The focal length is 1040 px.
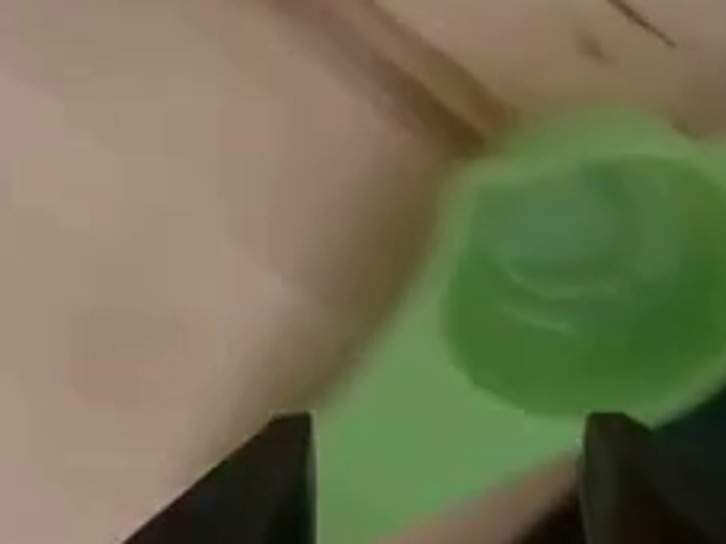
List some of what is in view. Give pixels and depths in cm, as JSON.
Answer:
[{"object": "single green cup", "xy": [606, 296], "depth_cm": 20.4}]

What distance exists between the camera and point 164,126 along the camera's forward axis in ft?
0.615

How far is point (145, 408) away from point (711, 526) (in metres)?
0.154

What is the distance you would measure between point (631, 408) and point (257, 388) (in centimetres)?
7.5

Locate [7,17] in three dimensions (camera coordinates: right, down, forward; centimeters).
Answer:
(-6.0, -4.3, 17.5)

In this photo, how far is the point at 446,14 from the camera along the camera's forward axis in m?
0.185

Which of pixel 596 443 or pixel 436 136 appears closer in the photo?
pixel 596 443

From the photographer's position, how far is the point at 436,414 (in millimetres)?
202

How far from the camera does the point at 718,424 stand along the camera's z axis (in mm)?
206

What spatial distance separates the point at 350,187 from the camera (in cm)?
19.8

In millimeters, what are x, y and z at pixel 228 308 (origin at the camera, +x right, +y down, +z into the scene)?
(-27, 7, 207)

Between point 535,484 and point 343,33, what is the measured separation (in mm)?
112

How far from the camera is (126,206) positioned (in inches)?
7.61

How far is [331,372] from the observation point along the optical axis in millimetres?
217

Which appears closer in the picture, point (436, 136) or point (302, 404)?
point (436, 136)

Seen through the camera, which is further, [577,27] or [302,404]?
[302,404]

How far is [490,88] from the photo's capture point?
0.632ft

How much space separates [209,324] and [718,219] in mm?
99
